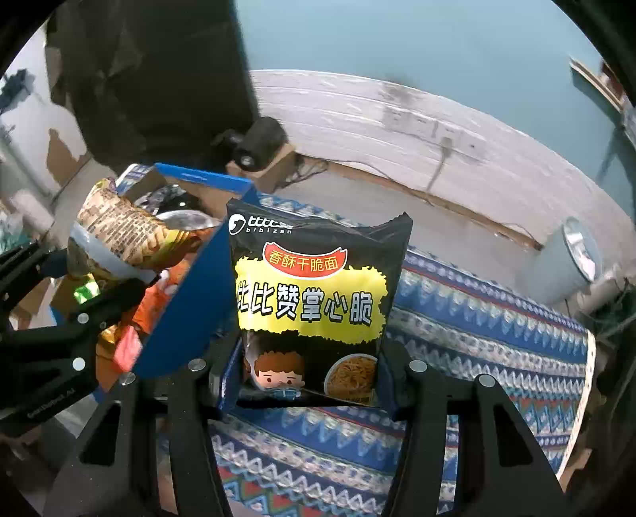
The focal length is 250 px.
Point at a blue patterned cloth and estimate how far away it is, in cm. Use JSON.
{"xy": [299, 462], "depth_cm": 20.7}
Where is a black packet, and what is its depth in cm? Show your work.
Pixel: (317, 284)
Endpoints: (237, 297), (390, 309)
Size in the image = sqrt((390 - 237)^2 + (309 - 297)^2) = 153 px
Actual size: about 6.0 cm
Distance = focal length * actual size / size in the image = 250 * 6.0 / 153 = 9.8 cm
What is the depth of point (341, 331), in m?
0.087
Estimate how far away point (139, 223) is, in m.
0.116
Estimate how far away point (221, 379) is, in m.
0.070
